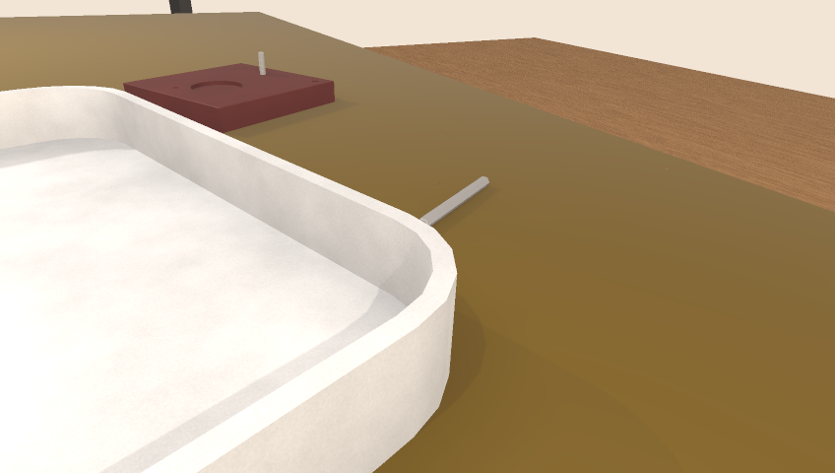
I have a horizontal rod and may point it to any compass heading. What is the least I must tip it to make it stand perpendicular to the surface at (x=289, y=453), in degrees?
about 0°
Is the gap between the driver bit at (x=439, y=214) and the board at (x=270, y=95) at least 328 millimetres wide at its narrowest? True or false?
false
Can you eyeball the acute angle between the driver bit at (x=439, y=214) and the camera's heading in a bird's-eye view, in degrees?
about 31°
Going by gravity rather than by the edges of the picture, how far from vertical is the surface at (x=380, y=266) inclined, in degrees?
about 0°
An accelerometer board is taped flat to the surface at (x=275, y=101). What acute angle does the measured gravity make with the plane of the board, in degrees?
about 0°
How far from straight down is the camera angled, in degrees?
about 62°
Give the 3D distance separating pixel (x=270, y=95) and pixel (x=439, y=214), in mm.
about 226 millimetres
